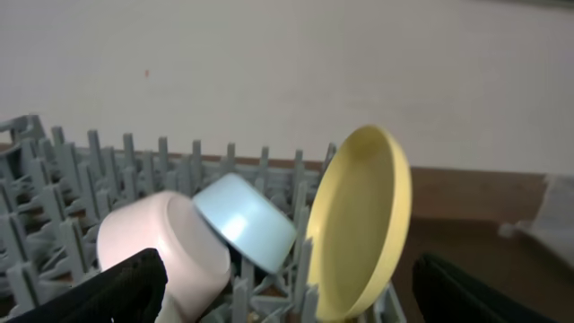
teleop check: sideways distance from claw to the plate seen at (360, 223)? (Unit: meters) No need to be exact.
right 0.07m

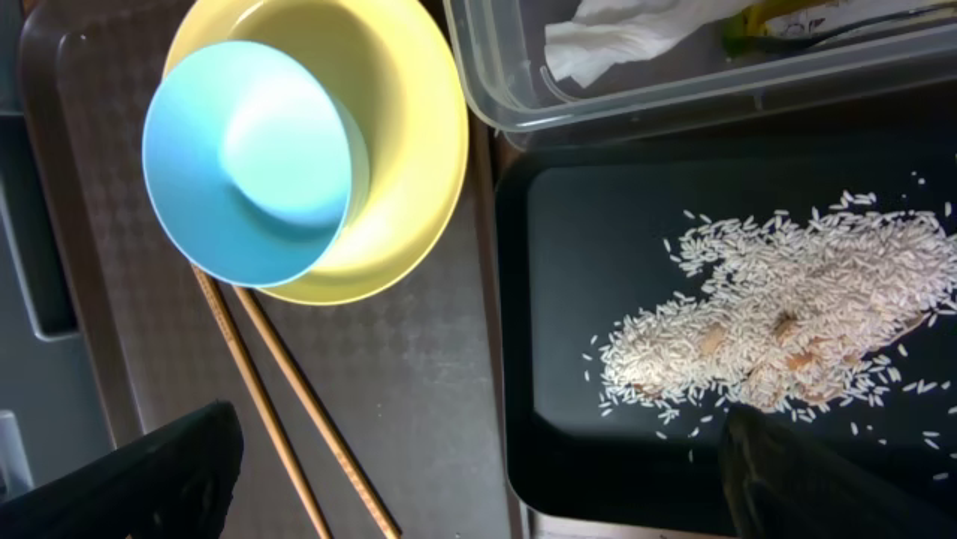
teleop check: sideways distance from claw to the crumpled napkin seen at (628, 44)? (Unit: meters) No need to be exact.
right 0.07m

